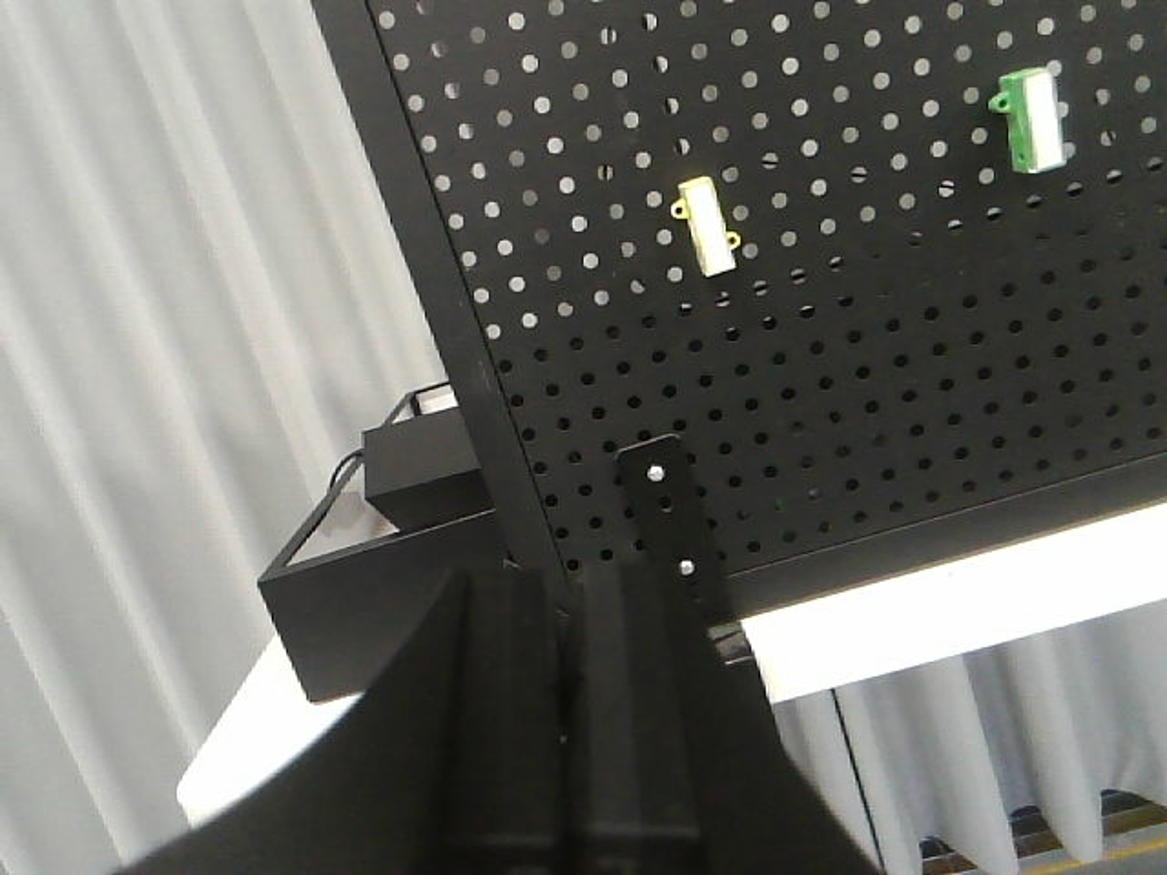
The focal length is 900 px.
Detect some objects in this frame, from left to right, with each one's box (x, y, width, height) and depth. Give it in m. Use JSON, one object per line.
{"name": "white curtain", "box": [0, 0, 439, 875], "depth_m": 1.138}
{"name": "black box", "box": [363, 386, 129, 144], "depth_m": 0.443}
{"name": "black pegboard", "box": [367, 0, 800, 572], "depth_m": 0.368}
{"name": "black metal bracket", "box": [616, 434, 117, 191], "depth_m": 0.387}
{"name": "yellow plastic clip", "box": [671, 177, 71, 100], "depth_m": 0.348}
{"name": "white curtain", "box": [775, 602, 392, 273], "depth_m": 1.195}
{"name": "green plastic clip", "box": [988, 67, 77, 106], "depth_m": 0.334}

